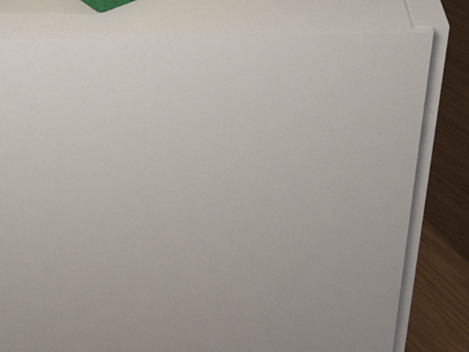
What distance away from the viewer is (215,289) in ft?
1.592

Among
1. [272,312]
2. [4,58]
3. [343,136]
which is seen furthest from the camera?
[272,312]

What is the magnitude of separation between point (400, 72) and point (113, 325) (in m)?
0.188

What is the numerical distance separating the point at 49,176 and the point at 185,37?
0.090 metres

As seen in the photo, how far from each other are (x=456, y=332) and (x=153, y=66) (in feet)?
5.339

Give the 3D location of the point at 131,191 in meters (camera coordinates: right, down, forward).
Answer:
(-0.044, 0.006, 0.447)

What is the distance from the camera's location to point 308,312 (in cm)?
49.6

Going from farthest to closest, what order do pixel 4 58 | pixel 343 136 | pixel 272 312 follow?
pixel 272 312 → pixel 343 136 → pixel 4 58

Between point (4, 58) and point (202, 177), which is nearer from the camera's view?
point (4, 58)

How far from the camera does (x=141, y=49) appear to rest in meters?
0.403

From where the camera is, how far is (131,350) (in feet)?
1.674

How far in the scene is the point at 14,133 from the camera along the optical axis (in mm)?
427

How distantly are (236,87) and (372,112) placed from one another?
5.7 centimetres

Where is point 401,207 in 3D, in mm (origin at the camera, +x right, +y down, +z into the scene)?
(73, 14, 456)

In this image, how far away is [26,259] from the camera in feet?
1.544

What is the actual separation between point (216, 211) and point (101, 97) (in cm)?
7.6

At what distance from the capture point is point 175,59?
407 mm

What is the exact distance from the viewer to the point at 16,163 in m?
0.437

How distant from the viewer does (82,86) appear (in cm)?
41.3

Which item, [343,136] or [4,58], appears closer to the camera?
[4,58]

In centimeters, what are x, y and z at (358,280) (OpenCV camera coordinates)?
(5.8, 4.8, 48.4)

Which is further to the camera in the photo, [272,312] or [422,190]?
[272,312]

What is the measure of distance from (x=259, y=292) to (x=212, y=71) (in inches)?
4.90
